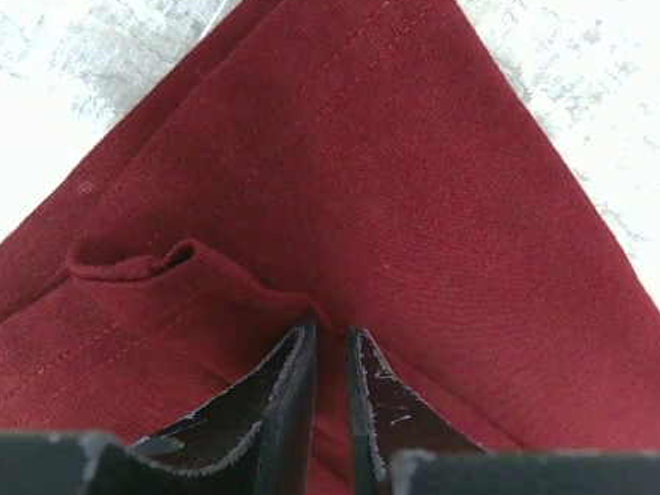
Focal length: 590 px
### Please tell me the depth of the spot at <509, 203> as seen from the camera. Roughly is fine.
Roughly 152 millimeters

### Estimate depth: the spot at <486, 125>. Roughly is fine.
Roughly 143 millimeters

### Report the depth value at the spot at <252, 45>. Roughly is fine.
Roughly 124 millimeters

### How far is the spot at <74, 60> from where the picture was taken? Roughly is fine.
Roughly 119 millimeters

